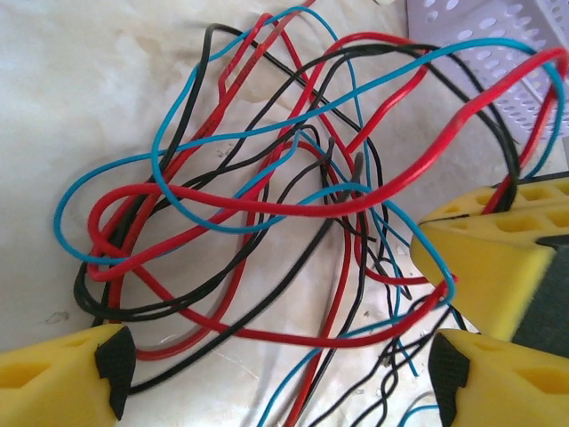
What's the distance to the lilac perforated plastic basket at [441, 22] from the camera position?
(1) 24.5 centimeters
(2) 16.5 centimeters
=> 1
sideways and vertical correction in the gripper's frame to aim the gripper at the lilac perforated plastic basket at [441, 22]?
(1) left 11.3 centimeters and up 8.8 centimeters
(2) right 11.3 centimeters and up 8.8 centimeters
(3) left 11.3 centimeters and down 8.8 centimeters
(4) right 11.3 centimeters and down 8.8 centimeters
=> 2
